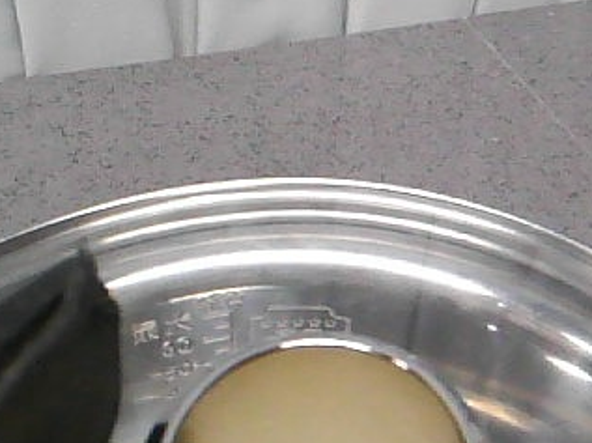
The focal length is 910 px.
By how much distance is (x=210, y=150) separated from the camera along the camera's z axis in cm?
47.3

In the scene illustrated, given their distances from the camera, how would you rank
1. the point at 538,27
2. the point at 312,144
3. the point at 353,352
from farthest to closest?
the point at 538,27, the point at 312,144, the point at 353,352

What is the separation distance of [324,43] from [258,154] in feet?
0.382

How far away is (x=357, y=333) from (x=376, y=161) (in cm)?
24.7

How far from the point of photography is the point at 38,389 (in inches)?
3.59

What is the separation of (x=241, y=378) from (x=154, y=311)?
107 mm

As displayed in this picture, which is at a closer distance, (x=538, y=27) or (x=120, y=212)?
(x=120, y=212)

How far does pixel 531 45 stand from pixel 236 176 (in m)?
0.226

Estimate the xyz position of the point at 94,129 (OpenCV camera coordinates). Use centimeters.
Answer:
(-10.3, -4.8, 48.3)

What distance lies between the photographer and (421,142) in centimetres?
48.5

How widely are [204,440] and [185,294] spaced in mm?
114

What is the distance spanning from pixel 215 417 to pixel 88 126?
1.256 feet

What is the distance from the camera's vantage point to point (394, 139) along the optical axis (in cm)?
48.7

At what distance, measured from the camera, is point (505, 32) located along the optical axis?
575 millimetres

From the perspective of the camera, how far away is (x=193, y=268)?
234 mm

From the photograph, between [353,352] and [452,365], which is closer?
[353,352]

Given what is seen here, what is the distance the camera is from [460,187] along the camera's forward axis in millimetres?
459

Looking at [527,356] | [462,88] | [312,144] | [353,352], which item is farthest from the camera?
[462,88]

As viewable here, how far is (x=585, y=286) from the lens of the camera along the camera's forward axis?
0.224 metres

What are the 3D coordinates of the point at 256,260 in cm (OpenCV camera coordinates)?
(-1.0, 1.0, 23.5)

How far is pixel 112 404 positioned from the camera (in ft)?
0.356

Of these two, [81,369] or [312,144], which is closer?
[81,369]

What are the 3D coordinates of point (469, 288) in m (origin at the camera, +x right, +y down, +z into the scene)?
(0.044, 0.017, 0.232)
